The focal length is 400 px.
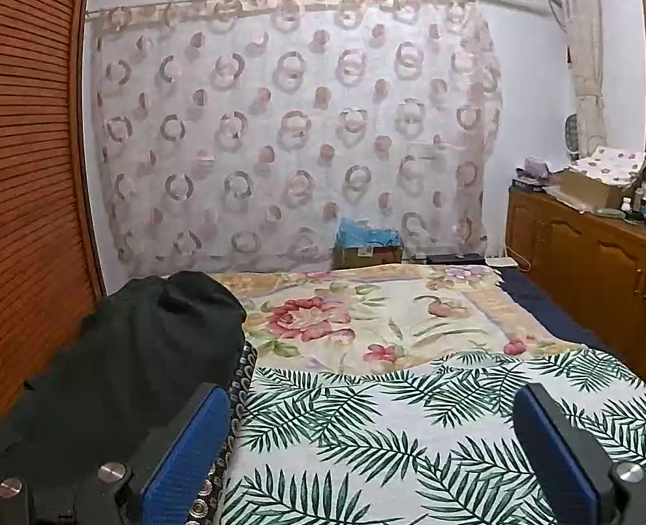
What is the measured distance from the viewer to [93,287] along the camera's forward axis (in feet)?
3.805

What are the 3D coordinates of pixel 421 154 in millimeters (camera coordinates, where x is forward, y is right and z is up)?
(2094, 525, 594)

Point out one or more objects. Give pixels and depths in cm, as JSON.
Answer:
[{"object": "floral blanket", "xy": [369, 318], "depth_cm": 120.2}, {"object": "patterned curtain", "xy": [288, 133], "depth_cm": 202.0}, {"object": "wooden cabinet", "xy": [628, 278], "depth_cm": 129.3}, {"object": "palm-leaf sheet", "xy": [380, 500], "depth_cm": 30.2}, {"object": "folded dark garment", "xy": [132, 361], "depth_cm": 29.2}]

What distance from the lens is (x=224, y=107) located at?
6.360 feet

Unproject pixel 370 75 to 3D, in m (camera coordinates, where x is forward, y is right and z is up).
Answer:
(1.957, 0.229, 0.986)

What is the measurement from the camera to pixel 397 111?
6.635ft

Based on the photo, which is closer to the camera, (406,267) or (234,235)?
(406,267)

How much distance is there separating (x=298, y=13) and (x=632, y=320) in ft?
7.025

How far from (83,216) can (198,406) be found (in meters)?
1.252

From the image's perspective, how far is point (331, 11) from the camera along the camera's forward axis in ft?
6.001

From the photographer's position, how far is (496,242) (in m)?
2.283

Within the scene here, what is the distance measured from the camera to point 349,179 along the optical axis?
2119 millimetres

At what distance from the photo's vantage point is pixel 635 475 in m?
0.057

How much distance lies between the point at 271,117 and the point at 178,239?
0.813 meters

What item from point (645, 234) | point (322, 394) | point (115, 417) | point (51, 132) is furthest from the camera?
point (645, 234)

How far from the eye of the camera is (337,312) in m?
1.249

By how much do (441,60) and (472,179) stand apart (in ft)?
2.302

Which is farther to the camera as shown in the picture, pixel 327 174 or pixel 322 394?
pixel 327 174
